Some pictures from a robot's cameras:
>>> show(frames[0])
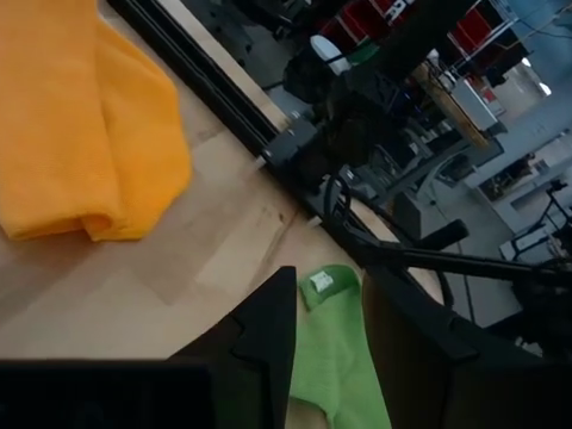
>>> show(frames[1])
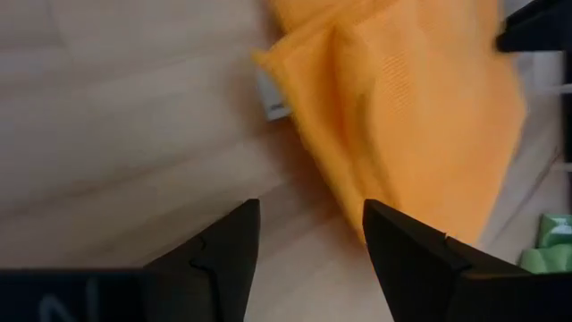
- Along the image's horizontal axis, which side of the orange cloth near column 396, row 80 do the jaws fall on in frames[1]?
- left
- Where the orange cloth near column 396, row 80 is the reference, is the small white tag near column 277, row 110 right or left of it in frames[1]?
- left
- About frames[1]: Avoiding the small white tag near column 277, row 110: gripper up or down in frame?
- down
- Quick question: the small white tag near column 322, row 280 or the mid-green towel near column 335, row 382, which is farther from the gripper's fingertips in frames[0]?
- the small white tag
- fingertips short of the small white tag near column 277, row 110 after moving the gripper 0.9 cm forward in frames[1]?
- yes
